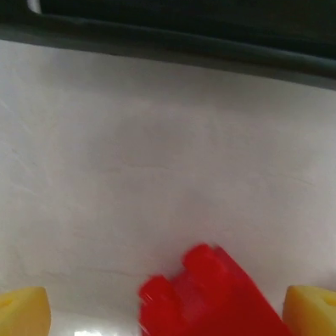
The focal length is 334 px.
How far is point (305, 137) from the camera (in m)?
0.11
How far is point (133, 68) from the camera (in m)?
0.10
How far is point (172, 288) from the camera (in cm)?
9.5
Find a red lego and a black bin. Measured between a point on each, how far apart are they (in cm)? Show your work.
Red lego: pixel (212, 313), depth ≈ 7.6 cm
Black bin: pixel (219, 16), depth ≈ 6.4 cm
Gap across the image ≈ 6.2 cm
Depth gap = 7.6 − 6.4 = 1.2 cm
Straight-line distance = √(gap across the image² + depth gap²) = √(6.2² + 1.2²) = 6.3 cm
